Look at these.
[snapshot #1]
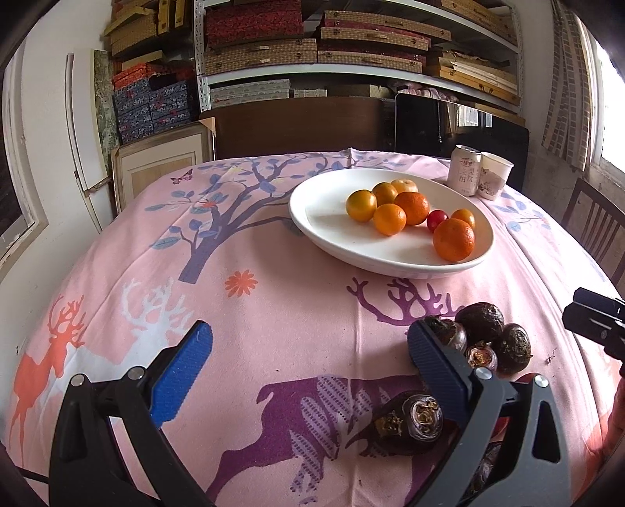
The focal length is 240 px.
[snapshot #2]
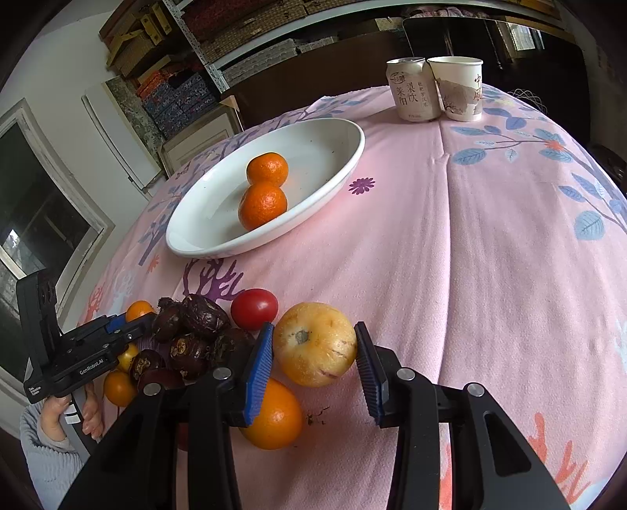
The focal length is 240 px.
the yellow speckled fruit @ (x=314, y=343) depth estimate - 10.2 cm.
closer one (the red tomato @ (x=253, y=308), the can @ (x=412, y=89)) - The red tomato.
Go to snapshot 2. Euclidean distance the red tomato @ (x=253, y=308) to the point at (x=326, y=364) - 6.8 cm.
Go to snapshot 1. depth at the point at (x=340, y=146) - 106.9 cm.
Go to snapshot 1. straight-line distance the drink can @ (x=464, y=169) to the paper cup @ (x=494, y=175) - 6.7 cm.
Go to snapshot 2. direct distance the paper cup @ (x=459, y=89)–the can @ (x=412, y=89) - 6.1 cm.
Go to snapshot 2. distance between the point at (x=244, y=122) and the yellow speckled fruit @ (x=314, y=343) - 124.8 cm.
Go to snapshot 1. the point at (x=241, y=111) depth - 96.0 cm.
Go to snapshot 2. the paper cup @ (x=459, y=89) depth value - 18.9 cm.
